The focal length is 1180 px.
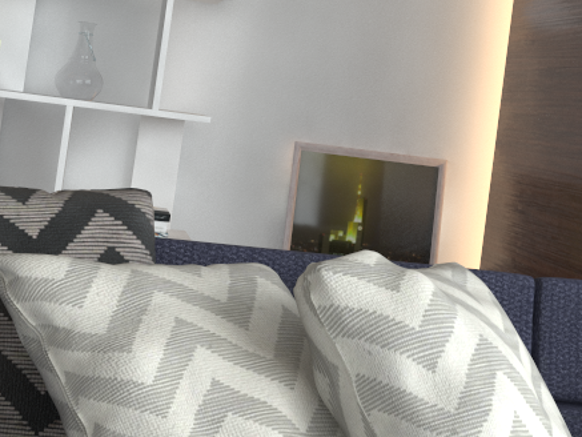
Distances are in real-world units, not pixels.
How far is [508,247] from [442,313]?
7.33 ft

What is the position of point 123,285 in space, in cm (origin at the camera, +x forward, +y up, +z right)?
(128, -7, -18)

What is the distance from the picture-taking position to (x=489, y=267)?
143 inches

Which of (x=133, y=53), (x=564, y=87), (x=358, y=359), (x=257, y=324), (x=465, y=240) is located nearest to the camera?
(x=358, y=359)

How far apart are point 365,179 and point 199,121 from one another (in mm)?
654

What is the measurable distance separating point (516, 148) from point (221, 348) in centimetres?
237

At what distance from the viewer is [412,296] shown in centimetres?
130

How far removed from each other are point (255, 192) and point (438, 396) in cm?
247

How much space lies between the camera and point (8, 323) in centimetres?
131

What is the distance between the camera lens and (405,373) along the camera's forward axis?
125cm

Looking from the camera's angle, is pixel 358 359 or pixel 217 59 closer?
pixel 358 359

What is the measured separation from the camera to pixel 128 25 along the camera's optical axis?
3580mm

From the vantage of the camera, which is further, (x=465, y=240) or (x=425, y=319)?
(x=465, y=240)

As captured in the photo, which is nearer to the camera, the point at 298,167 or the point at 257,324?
the point at 257,324

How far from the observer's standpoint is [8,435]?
50.5 inches

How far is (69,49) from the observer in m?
3.56

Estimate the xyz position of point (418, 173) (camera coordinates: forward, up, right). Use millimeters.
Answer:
(3772, 142, 410)

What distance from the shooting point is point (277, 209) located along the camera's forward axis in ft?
12.2

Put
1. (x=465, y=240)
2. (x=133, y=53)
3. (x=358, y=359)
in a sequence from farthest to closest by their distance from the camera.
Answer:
(x=465, y=240), (x=133, y=53), (x=358, y=359)

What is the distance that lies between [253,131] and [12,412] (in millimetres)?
2442

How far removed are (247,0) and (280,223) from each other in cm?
70

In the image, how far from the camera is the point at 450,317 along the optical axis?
51.7 inches

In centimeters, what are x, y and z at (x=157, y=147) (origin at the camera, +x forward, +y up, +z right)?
(360, 22, -40)
